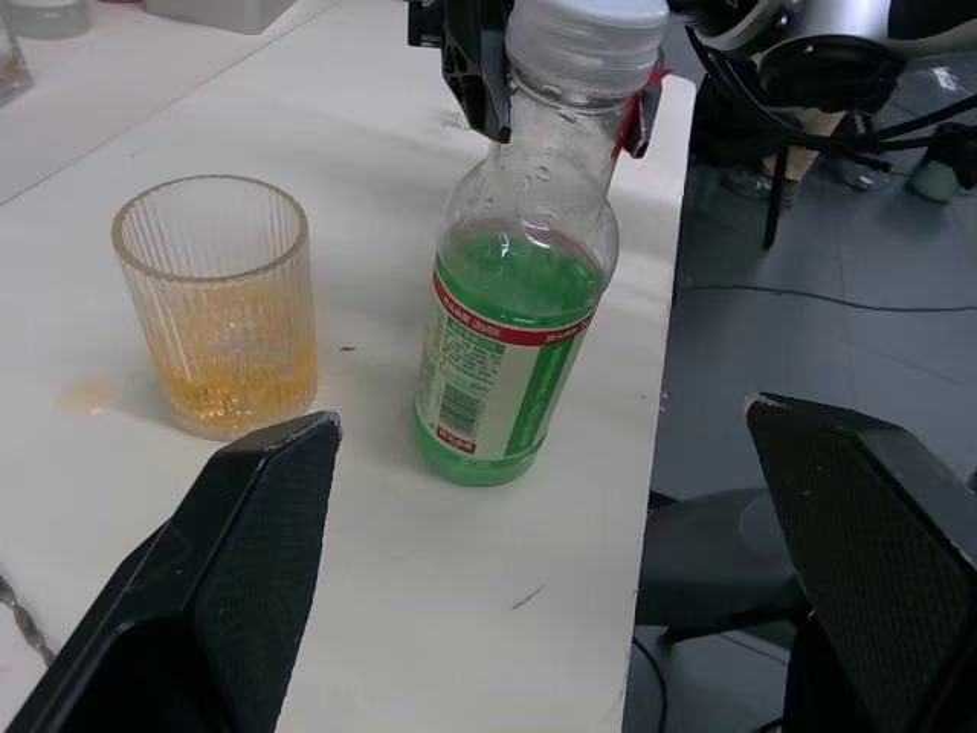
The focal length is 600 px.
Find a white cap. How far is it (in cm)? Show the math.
Pixel: (585, 46)
Endpoints: (507, 48), (657, 48)
Size in the image = 657 - 507 = 150 px
Physical size ≈ 3.8 cm
Distance from the camera = focal length × physical size / size in the image = 600 × 3.8 / 150 = 15.2 cm
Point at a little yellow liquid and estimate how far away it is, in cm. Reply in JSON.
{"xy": [524, 283], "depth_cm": 18.9}
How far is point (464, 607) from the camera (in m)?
0.230
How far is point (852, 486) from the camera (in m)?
0.073
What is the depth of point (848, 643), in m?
0.074
